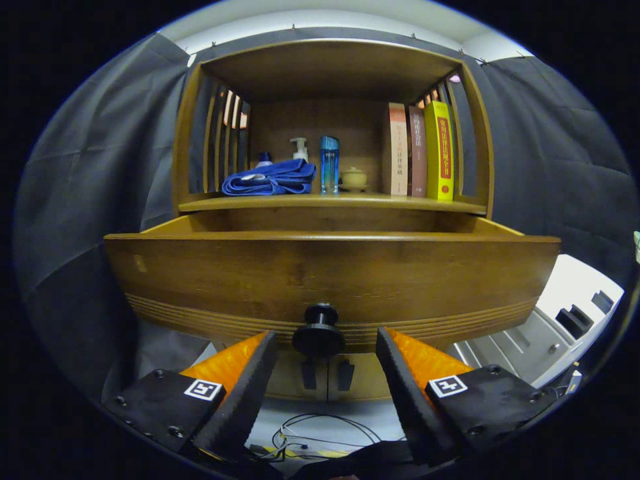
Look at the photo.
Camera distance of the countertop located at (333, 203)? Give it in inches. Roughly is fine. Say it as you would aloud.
thirteen inches

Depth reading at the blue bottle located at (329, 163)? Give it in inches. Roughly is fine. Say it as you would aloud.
twenty-four inches

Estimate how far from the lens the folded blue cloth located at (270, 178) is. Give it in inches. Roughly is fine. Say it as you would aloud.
seventeen inches

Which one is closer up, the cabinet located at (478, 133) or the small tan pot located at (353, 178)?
the cabinet

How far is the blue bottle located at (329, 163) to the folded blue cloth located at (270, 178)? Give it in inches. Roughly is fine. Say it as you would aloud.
ten inches

